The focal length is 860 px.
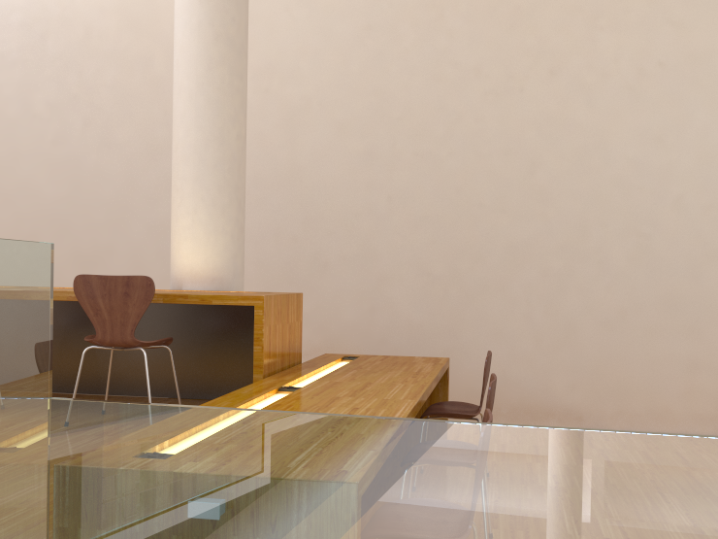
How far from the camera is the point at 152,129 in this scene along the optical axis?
6.79 meters

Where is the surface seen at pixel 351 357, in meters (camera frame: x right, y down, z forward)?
(-0.04, 0.52, 5.06)

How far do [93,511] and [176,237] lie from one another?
3018mm

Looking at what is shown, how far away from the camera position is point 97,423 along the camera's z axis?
2.05 meters

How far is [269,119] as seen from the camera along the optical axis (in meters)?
6.63

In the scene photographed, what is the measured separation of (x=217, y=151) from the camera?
16.1 feet

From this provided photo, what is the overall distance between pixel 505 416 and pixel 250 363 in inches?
92.4

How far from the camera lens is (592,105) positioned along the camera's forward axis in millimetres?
6215

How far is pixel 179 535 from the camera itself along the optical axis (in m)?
2.00

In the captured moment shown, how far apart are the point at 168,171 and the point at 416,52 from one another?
2120 mm

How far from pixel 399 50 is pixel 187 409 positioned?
4.93 metres

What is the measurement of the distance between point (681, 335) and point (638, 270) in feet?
1.80

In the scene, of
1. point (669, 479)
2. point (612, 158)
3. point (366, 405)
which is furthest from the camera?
point (612, 158)

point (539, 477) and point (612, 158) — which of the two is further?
point (612, 158)

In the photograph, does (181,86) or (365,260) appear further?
(365,260)

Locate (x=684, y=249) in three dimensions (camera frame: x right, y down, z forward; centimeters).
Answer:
(232, -14, 610)

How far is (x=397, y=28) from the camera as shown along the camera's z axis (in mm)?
6464

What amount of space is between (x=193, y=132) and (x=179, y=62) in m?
0.42

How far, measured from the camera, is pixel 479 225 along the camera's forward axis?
6.34 meters

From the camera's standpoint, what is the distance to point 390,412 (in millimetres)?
3018

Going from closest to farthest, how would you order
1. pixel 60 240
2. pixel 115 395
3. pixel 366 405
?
pixel 366 405 < pixel 115 395 < pixel 60 240

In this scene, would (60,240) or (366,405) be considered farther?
(60,240)

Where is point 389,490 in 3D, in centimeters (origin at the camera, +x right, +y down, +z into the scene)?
(7, 49, 188)
